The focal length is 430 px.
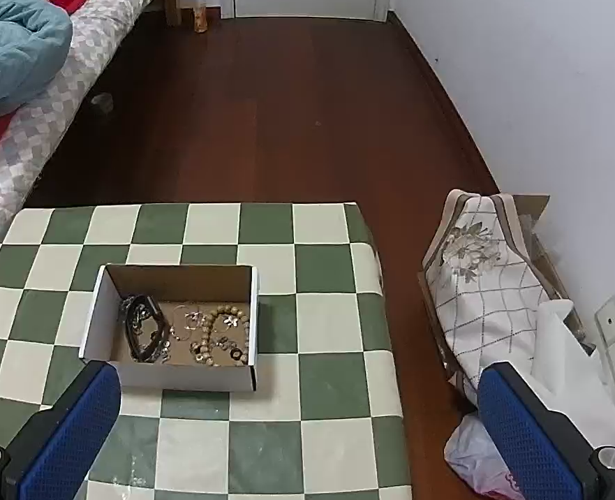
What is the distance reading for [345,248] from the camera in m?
0.587

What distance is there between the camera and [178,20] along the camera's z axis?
6.840ft

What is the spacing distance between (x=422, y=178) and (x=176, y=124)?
2.956 feet

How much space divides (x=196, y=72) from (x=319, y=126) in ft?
2.186

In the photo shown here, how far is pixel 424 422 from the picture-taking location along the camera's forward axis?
876 mm

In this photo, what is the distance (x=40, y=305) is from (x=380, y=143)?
125.1 cm

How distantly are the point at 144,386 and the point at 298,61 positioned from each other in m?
1.740

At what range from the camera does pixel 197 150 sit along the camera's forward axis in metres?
1.399

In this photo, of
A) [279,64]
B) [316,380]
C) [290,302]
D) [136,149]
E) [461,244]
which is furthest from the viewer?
[279,64]

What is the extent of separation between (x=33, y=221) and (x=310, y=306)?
45.7 cm

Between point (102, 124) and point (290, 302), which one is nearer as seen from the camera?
point (290, 302)

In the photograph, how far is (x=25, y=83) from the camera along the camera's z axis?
643mm

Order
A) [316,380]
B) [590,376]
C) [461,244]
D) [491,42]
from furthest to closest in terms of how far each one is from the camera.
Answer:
[491,42]
[461,244]
[590,376]
[316,380]

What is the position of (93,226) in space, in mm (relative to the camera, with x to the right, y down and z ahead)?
(-319, -34, 585)

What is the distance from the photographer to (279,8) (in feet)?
7.072

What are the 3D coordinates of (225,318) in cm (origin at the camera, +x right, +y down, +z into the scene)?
(-9.8, 8.2, 50.5)

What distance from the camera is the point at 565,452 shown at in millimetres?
71

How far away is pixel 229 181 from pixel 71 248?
79.0 centimetres

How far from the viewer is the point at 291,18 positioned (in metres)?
2.204

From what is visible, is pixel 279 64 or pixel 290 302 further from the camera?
pixel 279 64

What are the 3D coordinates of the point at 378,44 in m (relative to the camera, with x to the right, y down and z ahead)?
(0.373, -1.070, 2.047)

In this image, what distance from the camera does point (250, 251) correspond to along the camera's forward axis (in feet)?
1.888

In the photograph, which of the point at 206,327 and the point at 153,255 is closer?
the point at 206,327
